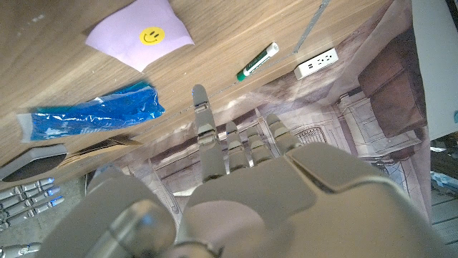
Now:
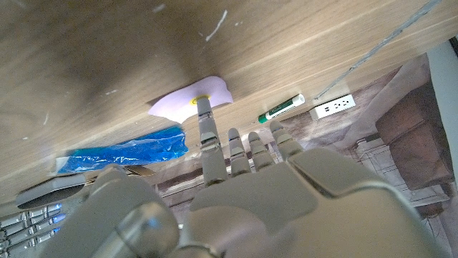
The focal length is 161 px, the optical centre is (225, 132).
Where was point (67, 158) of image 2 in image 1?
[29, 115]
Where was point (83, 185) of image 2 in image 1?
[65, 154]
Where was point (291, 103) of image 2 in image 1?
[266, 53]
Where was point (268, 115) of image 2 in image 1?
[245, 70]
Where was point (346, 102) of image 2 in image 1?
[329, 57]
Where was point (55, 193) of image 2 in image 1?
[36, 163]
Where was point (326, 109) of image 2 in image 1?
[310, 66]
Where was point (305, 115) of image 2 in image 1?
[290, 75]
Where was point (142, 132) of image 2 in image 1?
[106, 88]
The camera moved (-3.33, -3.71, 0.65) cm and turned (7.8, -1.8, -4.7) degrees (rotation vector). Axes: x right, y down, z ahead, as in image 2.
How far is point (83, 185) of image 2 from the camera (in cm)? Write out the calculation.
Match in image 1: (65, 154)
Lens distortion: small, but non-square pixels can throw off triangulation
Depth ≈ 32.2 cm
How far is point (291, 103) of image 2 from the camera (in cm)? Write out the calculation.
Match in image 1: (266, 53)
Lens distortion: small, but non-square pixels can throw off triangulation
Depth ≈ 32.4 cm
